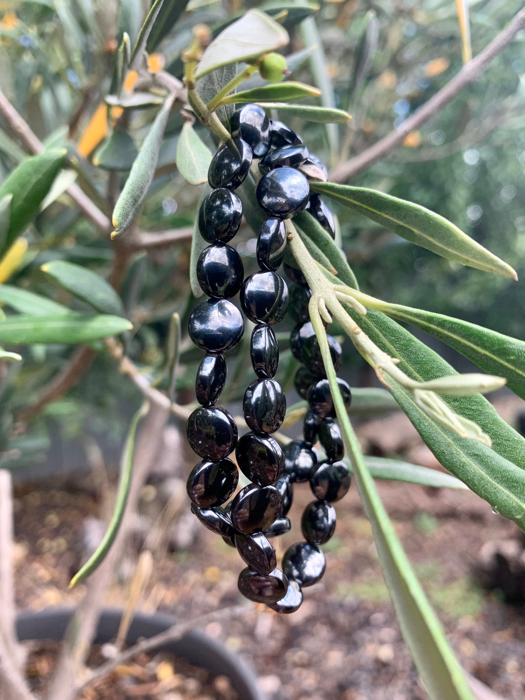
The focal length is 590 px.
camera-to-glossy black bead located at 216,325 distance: 4 in
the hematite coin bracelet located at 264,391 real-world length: 3 in
